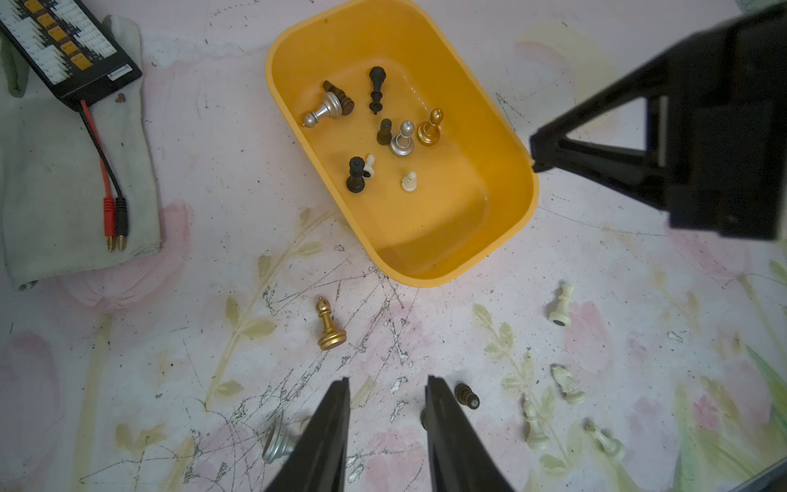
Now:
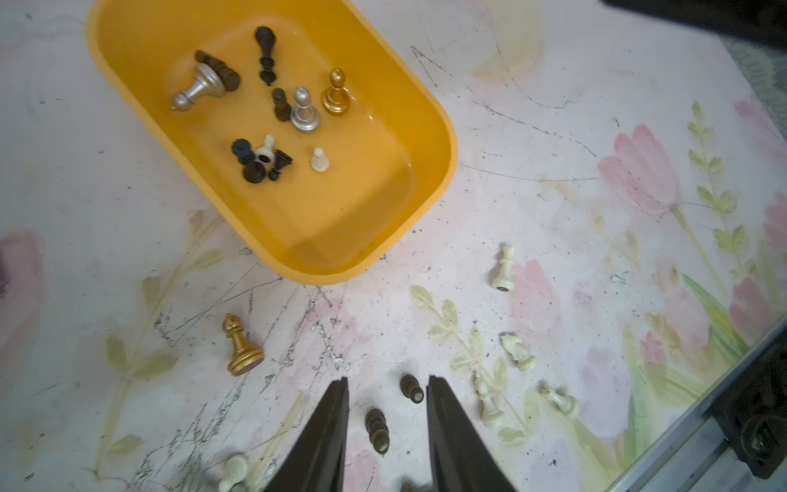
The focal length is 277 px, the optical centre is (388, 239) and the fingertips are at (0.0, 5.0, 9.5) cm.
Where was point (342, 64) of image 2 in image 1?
[438, 104]
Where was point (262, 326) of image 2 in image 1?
[345, 313]
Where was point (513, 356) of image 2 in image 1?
[563, 388]
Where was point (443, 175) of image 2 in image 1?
[522, 214]
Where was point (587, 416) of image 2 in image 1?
[631, 464]
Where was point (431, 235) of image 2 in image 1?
[496, 261]
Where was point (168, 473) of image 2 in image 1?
[257, 420]
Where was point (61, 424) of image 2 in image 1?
[186, 360]
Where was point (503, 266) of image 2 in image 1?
[561, 302]
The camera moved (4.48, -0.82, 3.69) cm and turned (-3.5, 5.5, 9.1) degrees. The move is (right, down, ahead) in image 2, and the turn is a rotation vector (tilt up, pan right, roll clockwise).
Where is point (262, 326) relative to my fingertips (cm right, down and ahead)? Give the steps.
Same point in image 1: (345, 313)
Lens distortion: small
Without the rotation = (345, 313) rotated by (3.5, -5.5, -9.1) degrees = (329, 304)
Parallax in x = 329 − 262 = 67 px
Pixels from centre = 329 − 388 = -59 px
Depth = (focal length × move right − pixels from centre × move ahead) ÷ parallax = (277 × 4.48 − (-59) × 3.69) ÷ 67 = (1240.96 − (-217.71)) ÷ 67 = 1458.67 ÷ 67 = 21.8 cm
Right of the camera ≈ -9.9 cm
Down from the camera ≈ 6.4 cm
Offset = (right, down, depth) − fingertips = (-9.9, 6.4, 21.8) − (0.0, 5.0, 9.5) = (-9.9, 1.4, 12.3) cm
Between the fingers? no
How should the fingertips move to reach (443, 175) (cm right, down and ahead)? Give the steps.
Same point in image 1: (522, 214)
Lens distortion: small
Without the rotation = (522, 214) rotated by (3.5, -5.5, -9.1) degrees = (485, 180)
Parallax in x = 485 − 443 = 42 px
Pixels from centre = 485 − 388 = 97 px
Depth = (focal length × move right − pixels from centre × move ahead) ÷ parallax = (277 × 4.48 − 97 × 3.69) ÷ 42 = (1240.96 − 357.93) ÷ 42 = 883.03 ÷ 42 = 21.0 cm
Right of the camera ≈ 4.2 cm
Down from the camera ≈ -4.5 cm
Offset = (right, down, depth) − fingertips = (4.2, -4.5, 21.0) − (0.0, 5.0, 9.5) = (4.2, -9.5, 11.5) cm
Between the fingers? no
